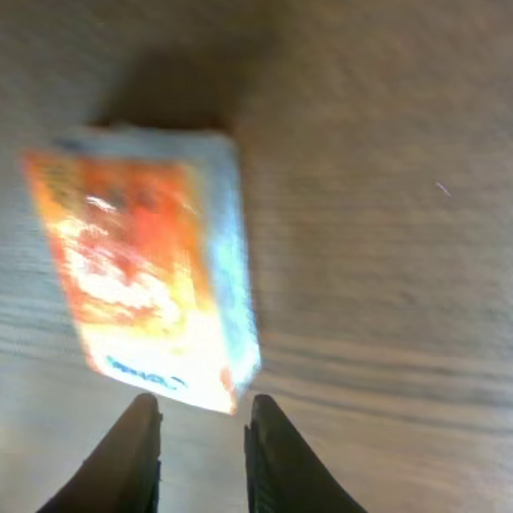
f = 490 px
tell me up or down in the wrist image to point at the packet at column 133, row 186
up
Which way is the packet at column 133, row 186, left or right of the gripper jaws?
left
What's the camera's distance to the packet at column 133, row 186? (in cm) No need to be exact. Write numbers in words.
eleven centimetres
